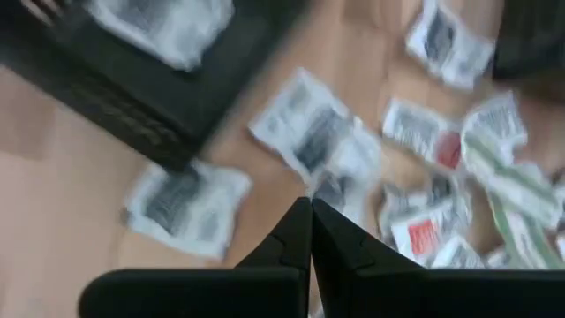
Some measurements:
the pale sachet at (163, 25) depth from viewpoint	0.15m
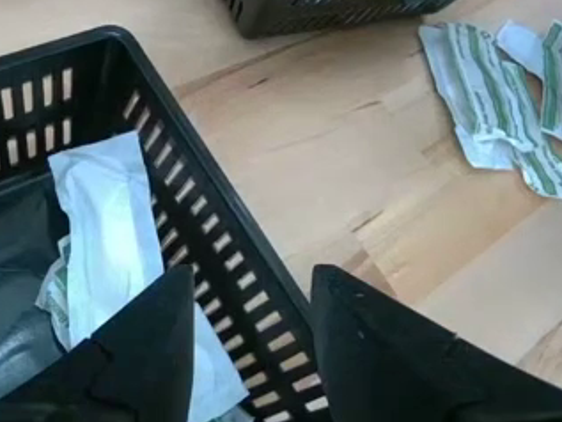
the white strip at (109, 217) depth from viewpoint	0.18m
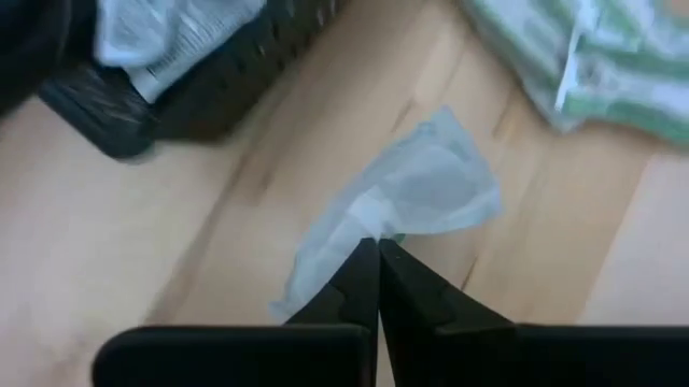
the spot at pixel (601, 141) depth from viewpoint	0.13m
